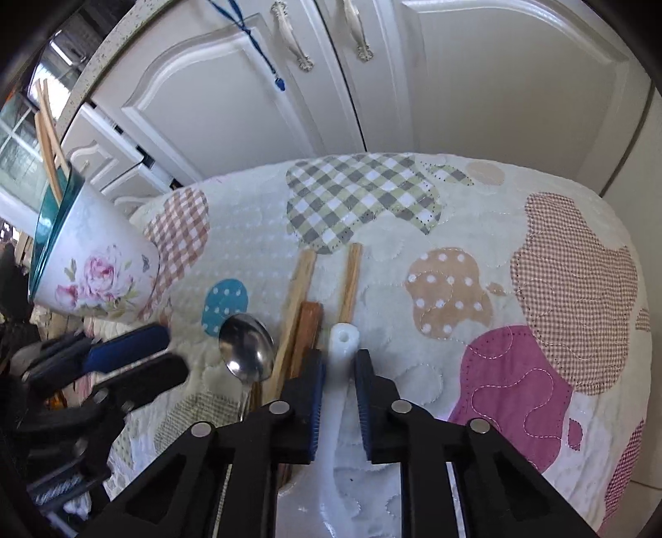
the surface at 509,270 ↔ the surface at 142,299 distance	11.2 in
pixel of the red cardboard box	Not in this picture
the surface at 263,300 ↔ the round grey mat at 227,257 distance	No round grey mat visible
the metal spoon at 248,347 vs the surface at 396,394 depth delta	1.5 in
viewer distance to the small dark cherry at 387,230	Small dark cherry not visible
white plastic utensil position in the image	341,360
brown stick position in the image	308,326
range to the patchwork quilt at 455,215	5.3 in
